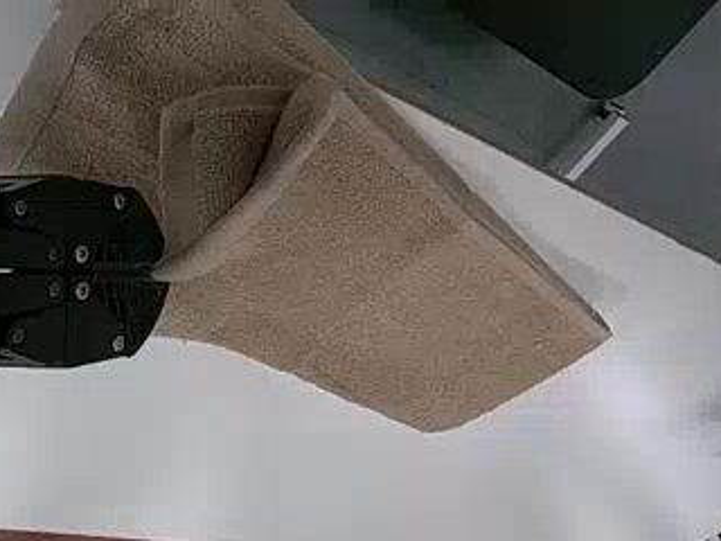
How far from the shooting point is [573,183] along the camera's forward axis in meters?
0.324

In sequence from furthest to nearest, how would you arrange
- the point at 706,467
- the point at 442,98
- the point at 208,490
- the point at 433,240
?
the point at 442,98 > the point at 706,467 > the point at 208,490 > the point at 433,240

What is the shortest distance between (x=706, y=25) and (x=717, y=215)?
23.39 inches

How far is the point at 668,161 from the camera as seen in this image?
4.324 feet

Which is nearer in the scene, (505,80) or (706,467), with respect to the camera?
(706,467)

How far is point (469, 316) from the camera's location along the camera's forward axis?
0.338 m

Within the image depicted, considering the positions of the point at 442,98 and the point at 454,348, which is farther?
the point at 442,98

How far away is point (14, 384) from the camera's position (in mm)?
359

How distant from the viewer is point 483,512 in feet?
2.139

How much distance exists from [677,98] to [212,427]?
4.274 ft

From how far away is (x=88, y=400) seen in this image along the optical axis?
0.386 metres

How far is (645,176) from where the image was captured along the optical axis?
1.338m

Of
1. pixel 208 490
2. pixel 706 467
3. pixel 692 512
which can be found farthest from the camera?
pixel 692 512

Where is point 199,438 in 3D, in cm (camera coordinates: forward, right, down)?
(44.5, -15.0, 15.6)

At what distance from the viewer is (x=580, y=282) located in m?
0.381

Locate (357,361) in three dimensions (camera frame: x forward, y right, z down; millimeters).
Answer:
(345, -3, 64)

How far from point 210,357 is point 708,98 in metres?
1.363

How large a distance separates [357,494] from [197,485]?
18.2 cm

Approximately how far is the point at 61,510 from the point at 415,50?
0.976 metres

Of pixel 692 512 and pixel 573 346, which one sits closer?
pixel 573 346

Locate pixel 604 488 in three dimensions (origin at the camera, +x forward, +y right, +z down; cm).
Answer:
(64.9, 31.5, 28.2)

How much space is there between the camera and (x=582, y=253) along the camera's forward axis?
361 mm

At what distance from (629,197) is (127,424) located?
54.58 inches
